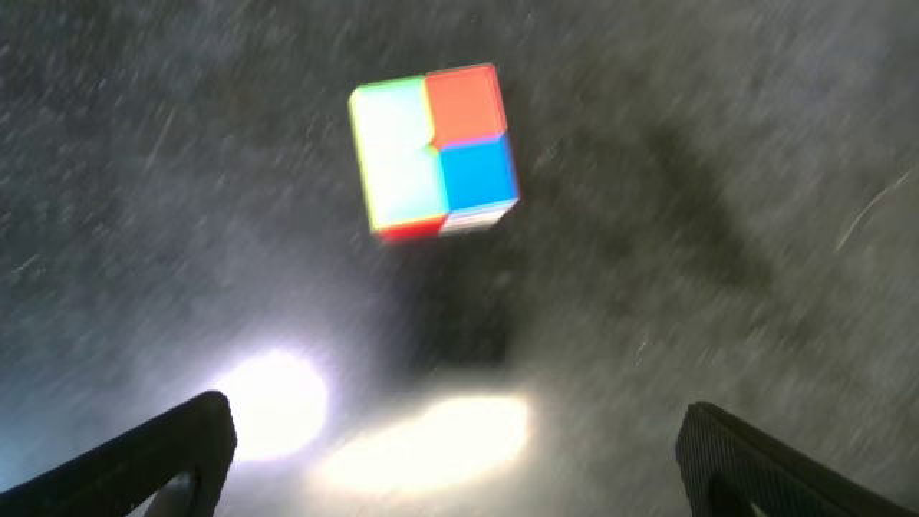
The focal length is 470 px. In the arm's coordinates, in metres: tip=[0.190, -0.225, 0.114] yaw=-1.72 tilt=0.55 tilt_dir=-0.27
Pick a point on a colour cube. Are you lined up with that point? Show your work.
Colour cube: pixel (435, 151)
Where the gripper would land: (439, 344)
Gap right in the image ≈ -0.006 m
Gap up in the image ≈ 0.072 m
Image right, in the arm's axes = (cos(yaw), sin(yaw)) = (cos(-1.72), sin(-1.72)) = (-0.149, -0.989)
Image up, in the arm's axes = (-sin(yaw), cos(yaw)) = (0.989, -0.149)
Move = gap right * image right + gap up * image up = -0.006 * (-0.149, -0.989) + 0.072 * (0.989, -0.149) = (0.072, -0.005) m
Target = tip + move = (0.190, -0.225) + (0.072, -0.005) = (0.262, -0.230) m
Distance to move = sqrt(0.072^2 + (-0.005)^2) = 0.072 m
Lined up (within 0.02 m)? 0.072 >= 0.02, so no
